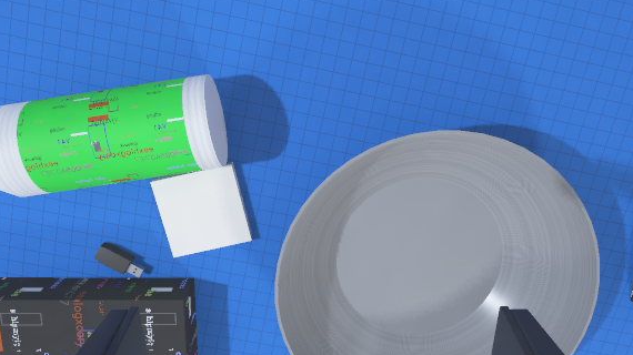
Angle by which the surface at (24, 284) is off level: 90°
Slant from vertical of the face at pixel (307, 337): 34°
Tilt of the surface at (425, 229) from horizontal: 0°
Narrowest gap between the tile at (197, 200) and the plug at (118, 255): 0.03 metres
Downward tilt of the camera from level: 76°
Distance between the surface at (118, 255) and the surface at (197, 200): 0.08 metres
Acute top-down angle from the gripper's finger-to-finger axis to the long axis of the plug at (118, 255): 32°
